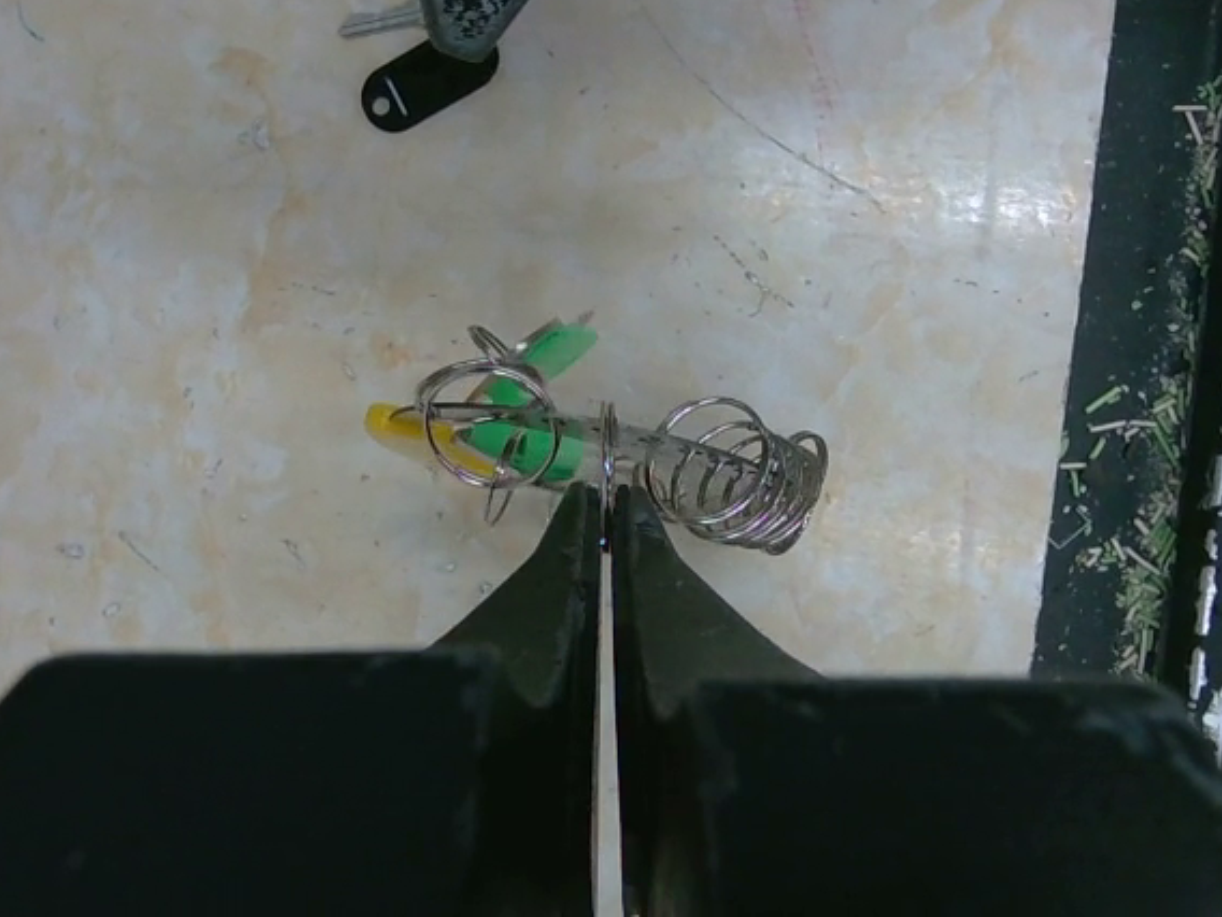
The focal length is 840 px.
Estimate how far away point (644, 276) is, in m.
0.262
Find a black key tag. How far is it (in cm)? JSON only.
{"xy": [420, 82], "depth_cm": 27.2}
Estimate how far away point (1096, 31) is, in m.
0.247
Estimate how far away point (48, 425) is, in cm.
28.7
